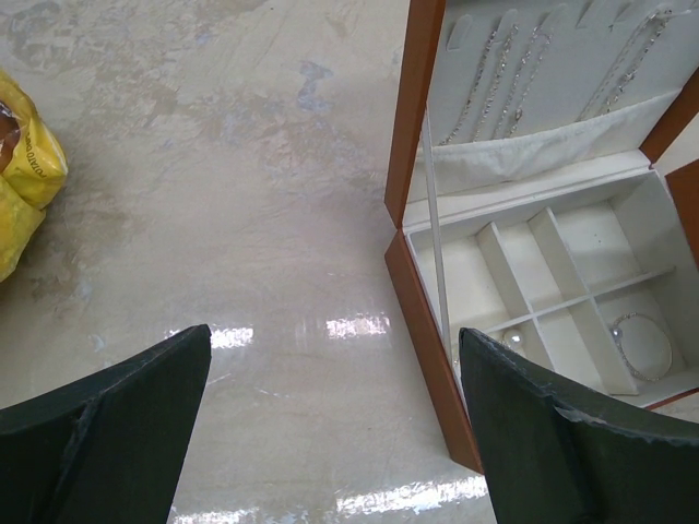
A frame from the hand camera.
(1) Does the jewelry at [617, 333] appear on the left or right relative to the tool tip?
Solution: For the jewelry at [617, 333], it's right.
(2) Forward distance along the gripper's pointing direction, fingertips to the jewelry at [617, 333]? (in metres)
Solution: The jewelry at [617, 333]: 0.12 metres.
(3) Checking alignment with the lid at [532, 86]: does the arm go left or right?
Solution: Pretty sure it's right.
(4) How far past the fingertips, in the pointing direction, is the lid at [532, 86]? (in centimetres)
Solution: Close to 17 centimetres.
